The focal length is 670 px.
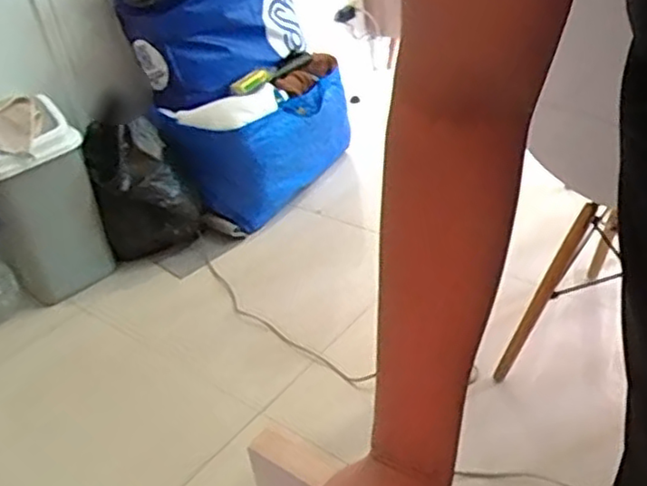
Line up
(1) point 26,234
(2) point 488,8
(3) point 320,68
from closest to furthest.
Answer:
(2) point 488,8 < (1) point 26,234 < (3) point 320,68

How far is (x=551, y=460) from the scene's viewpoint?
1.074 metres

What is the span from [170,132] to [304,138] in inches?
12.84

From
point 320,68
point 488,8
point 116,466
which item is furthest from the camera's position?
point 320,68

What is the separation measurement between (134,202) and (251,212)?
0.937 ft

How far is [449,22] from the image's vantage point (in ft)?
1.056

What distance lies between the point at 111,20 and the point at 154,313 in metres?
0.797

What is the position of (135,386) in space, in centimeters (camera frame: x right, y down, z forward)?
(-37.2, 28.3, 138.3)

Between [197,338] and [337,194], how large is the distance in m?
0.612

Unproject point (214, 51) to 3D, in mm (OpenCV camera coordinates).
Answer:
(-258, -455, 1579)

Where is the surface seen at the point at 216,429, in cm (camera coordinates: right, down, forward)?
(-18.7, 32.5, 121.6)

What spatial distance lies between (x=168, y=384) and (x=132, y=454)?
0.187m

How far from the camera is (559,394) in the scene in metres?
1.300

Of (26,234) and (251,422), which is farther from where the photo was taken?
(26,234)

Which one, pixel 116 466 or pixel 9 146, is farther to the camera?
pixel 9 146

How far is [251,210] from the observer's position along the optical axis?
5.478 ft

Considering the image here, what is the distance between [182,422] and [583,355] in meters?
0.782

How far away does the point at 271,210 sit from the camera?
1.714 meters

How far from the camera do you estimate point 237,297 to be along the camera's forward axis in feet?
4.924

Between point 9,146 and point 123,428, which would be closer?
point 123,428

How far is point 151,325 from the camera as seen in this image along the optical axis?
152.3cm

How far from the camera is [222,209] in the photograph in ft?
5.383

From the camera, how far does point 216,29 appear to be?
1551mm
